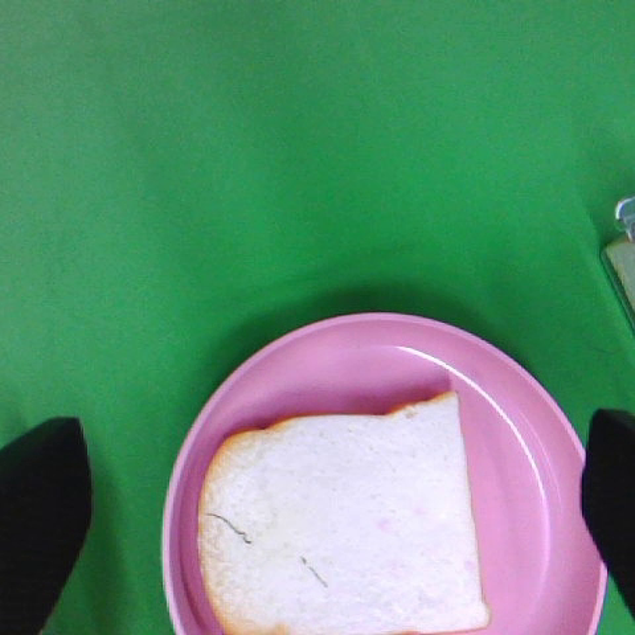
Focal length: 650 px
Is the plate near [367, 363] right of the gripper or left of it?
right
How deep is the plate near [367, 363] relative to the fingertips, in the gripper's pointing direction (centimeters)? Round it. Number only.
20
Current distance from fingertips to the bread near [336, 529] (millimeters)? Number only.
205
